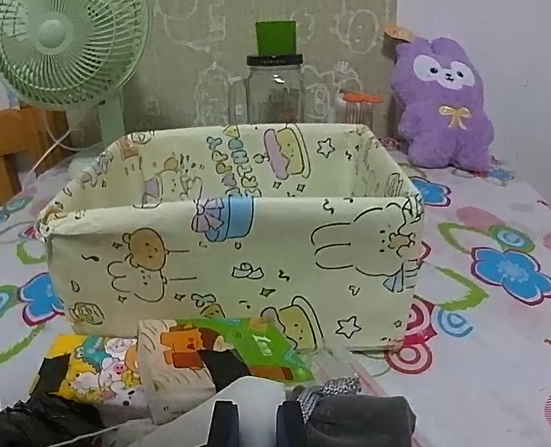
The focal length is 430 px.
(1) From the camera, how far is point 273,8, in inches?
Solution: 23.9 inches
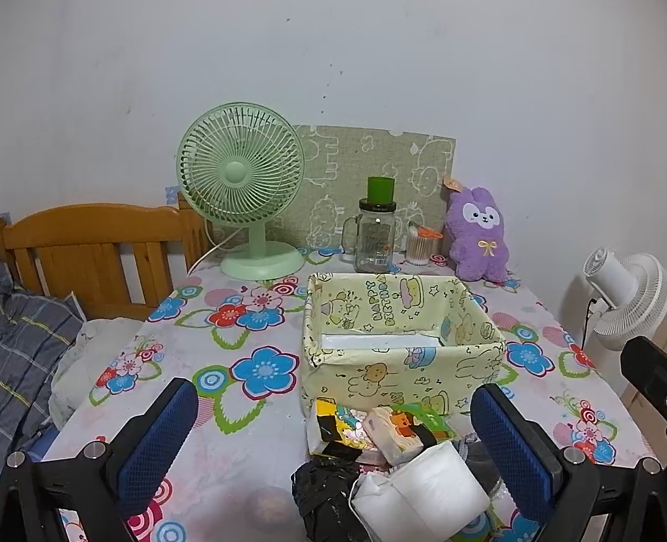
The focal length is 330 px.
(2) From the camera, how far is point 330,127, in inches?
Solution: 26.2 inches
